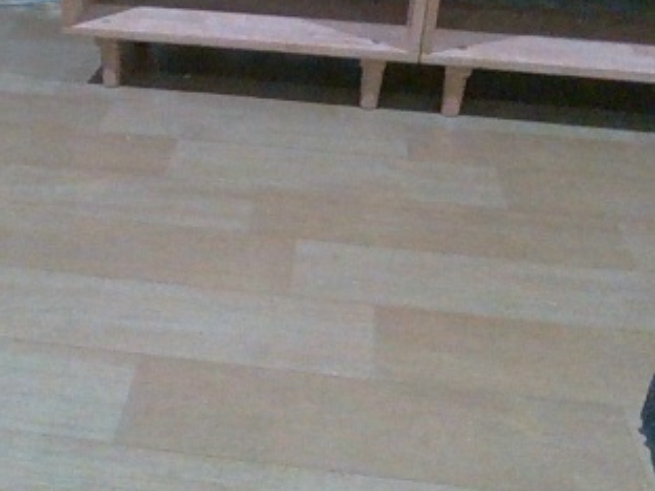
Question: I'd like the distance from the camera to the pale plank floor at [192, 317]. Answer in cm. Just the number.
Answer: 92.7

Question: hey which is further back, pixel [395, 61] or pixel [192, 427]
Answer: pixel [395, 61]

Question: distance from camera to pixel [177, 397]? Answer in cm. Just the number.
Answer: 82.6

